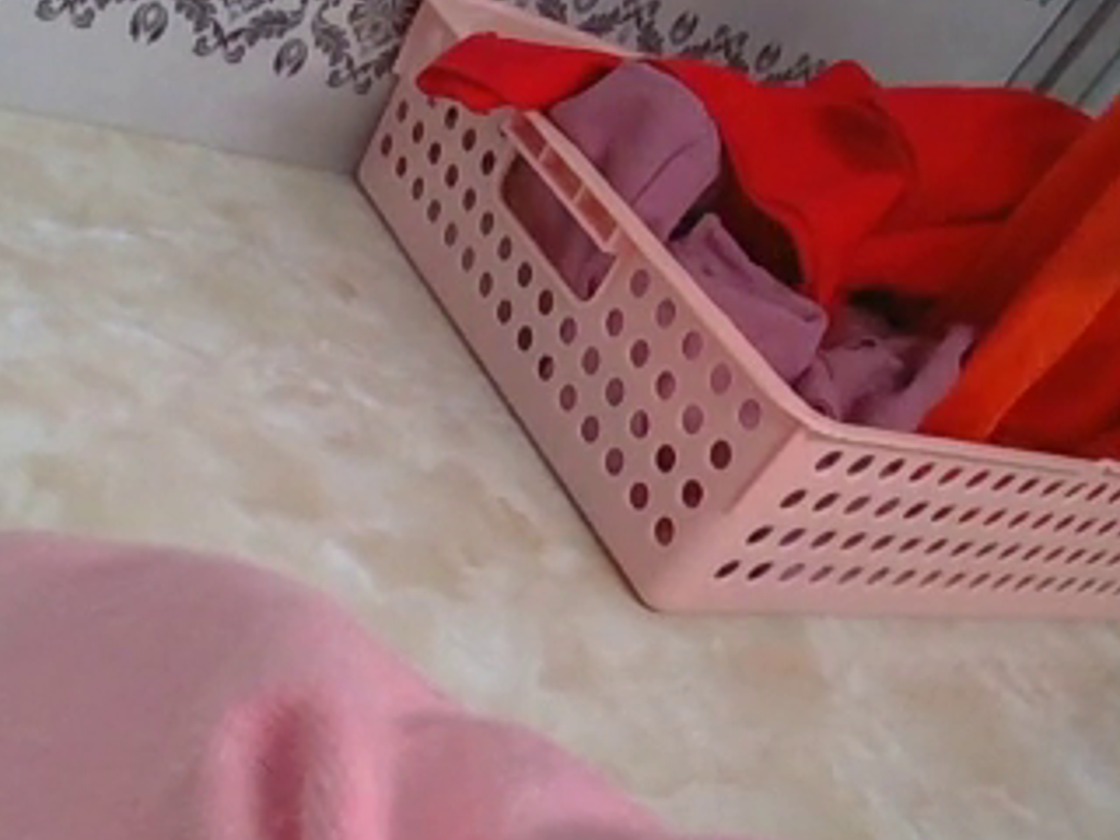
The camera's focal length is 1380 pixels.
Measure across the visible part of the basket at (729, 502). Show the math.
Actual span ≈ 34.8 cm
Edges: (361, 162), (1108, 618)
Span in pixels = √((1108 - 361)² + (618 - 162)²) = 875 px
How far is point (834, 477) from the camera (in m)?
0.380
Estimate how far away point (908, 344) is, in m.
0.426
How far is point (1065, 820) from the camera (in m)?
0.425
